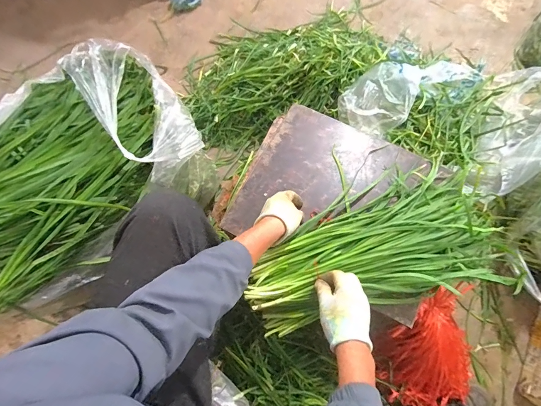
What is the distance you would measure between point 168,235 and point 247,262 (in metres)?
0.126

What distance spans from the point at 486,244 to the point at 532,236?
223mm

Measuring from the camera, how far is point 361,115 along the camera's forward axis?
0.874 meters

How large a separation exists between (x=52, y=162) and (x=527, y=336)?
3.977 ft

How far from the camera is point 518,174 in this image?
30.42 inches

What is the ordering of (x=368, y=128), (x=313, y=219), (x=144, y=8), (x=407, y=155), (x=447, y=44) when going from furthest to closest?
(x=144, y=8), (x=447, y=44), (x=368, y=128), (x=407, y=155), (x=313, y=219)

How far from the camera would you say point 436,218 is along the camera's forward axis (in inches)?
24.35

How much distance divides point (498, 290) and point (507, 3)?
118.5 centimetres

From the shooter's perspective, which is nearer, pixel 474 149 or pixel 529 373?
pixel 529 373

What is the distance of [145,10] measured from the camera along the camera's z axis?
1.407 m

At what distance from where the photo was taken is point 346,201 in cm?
69.6

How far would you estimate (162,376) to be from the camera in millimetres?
370

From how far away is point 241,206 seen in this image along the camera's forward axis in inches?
27.88

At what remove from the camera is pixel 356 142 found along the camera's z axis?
0.754 meters

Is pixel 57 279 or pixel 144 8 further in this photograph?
pixel 144 8

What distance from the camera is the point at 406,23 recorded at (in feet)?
4.127

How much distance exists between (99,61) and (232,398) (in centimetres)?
70.6

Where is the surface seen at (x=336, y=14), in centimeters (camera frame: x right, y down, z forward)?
(27.1, -76.8, 128.5)

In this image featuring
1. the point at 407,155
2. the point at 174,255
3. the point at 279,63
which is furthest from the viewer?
the point at 279,63

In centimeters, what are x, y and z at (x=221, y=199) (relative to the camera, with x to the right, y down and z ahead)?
(-11.5, -0.9, 75.0)

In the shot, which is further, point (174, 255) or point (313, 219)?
point (313, 219)

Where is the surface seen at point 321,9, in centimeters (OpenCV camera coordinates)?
(21.7, -81.9, 133.4)

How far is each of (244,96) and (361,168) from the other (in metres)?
0.509
